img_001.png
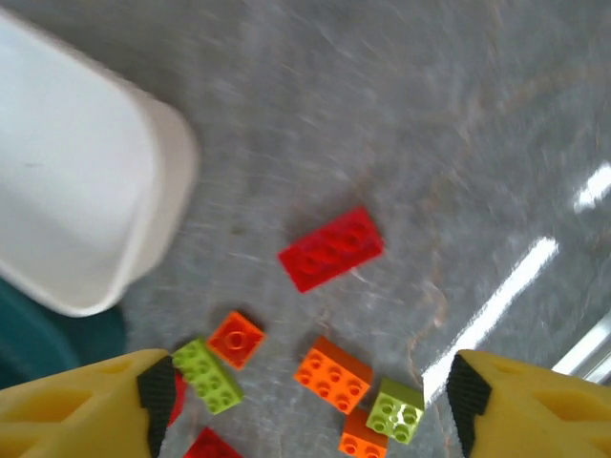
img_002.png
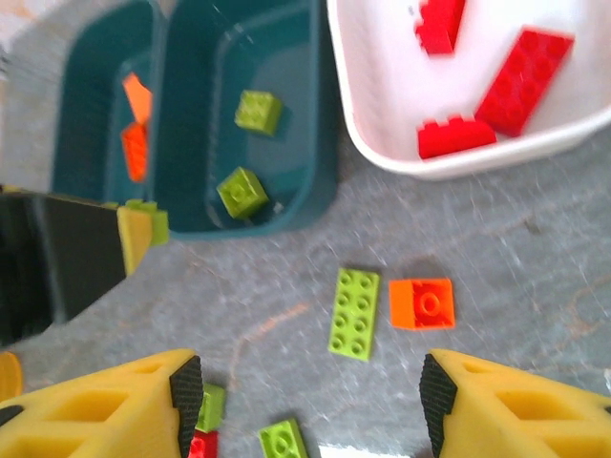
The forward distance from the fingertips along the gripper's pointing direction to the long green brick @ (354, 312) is 15 centimetres.
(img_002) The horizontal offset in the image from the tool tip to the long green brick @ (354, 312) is 3 centimetres to the right.
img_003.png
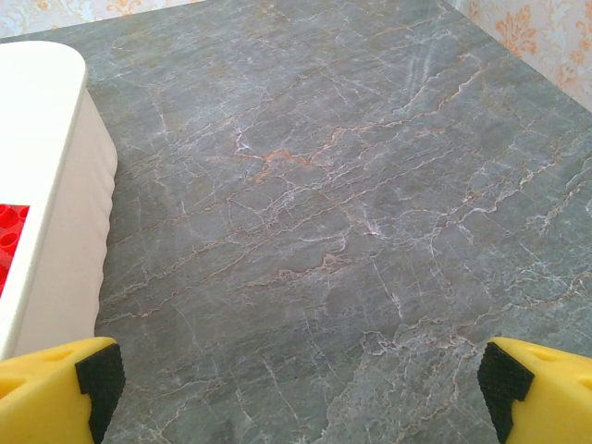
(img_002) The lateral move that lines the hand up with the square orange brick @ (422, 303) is 7 centimetres to the right.
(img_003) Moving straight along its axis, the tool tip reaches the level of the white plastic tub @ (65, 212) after 6 centimetres.
